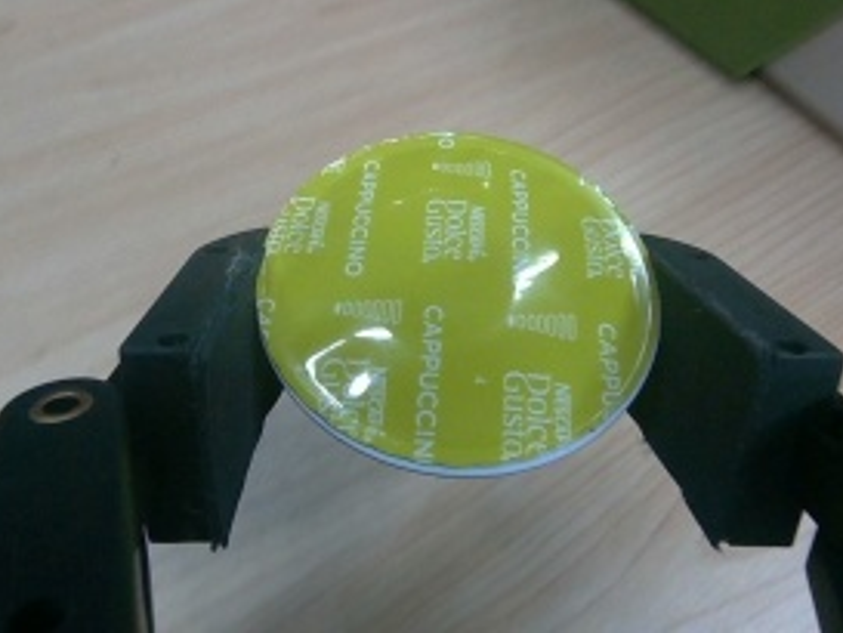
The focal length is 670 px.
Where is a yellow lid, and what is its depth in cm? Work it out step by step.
Position in the image: (461, 301)
Opposite edges: (260, 304), (656, 304)
Span in pixels = 656 - 260 = 396 px
Actual span ≈ 5.4 cm
Depth = focal length × actual span / span in pixels = 670 × 5.4 / 396 = 9.1 cm
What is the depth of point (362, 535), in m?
0.15
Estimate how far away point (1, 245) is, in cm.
19.9
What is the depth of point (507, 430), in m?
0.08
